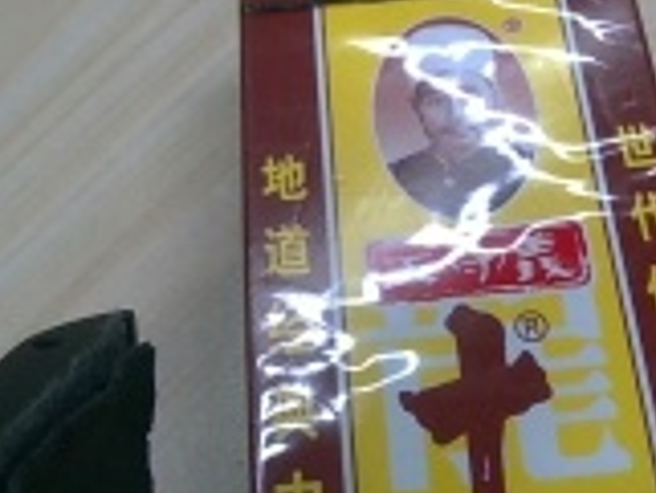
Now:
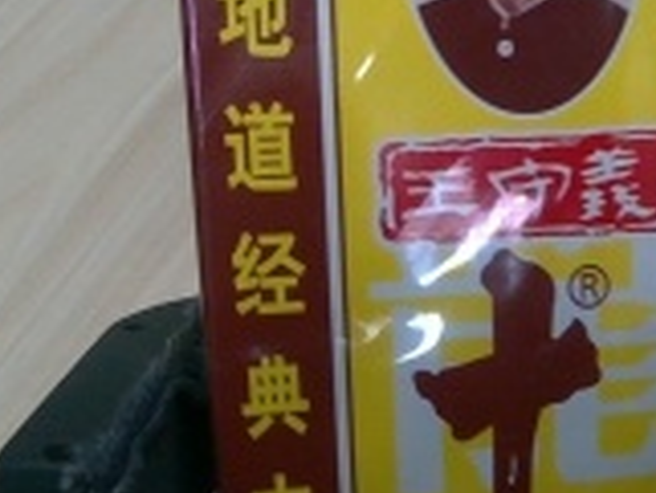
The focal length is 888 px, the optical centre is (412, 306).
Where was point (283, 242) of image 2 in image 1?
moved
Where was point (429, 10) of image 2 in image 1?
moved
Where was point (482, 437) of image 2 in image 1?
moved
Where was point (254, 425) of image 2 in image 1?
moved
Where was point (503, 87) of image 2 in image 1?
moved
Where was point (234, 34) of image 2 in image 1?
moved
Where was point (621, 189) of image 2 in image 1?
moved
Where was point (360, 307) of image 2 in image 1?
moved
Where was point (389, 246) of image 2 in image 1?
moved
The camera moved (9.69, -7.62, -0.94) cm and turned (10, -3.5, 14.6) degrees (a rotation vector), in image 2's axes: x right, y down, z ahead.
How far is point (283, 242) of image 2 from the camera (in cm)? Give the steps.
In image 1: it moved, so can't triangulate
Estimated depth ~ 7.9 cm
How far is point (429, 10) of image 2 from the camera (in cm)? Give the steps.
In image 1: it moved, so can't triangulate
Estimated depth ~ 7.6 cm
